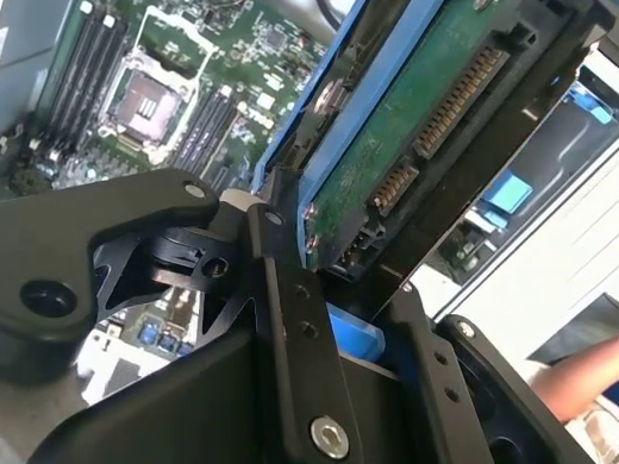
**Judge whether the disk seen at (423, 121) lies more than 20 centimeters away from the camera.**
no

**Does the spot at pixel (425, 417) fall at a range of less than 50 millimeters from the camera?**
no

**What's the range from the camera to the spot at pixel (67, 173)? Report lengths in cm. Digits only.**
50.2

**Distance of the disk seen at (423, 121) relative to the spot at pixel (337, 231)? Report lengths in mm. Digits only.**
33

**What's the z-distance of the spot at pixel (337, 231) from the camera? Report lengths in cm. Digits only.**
11.7

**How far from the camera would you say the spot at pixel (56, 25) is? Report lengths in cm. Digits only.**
41.3

